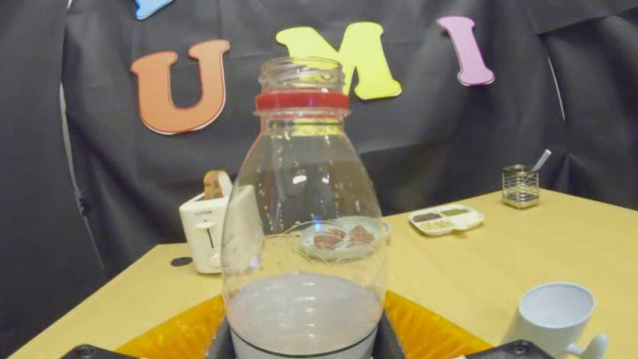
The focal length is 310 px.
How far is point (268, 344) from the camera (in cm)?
9.0
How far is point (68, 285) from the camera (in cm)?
62.4
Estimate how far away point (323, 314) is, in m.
0.09
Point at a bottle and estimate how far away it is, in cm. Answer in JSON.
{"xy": [303, 226], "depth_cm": 9.2}
